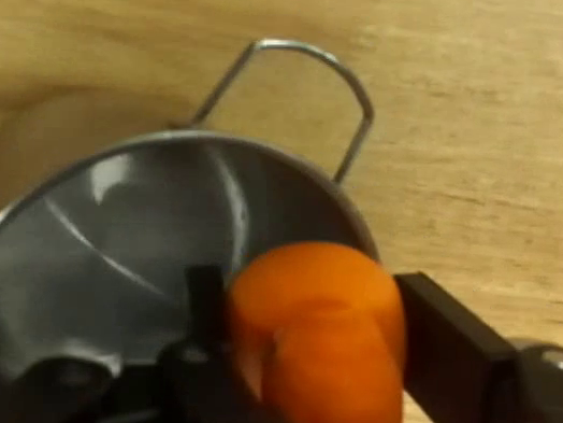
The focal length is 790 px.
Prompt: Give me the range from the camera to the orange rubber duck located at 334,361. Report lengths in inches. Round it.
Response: 5 in

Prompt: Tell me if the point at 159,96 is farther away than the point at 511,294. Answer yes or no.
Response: no

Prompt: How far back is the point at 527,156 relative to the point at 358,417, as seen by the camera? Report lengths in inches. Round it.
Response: 4 in

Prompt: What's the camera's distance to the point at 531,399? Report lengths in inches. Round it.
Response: 5 in

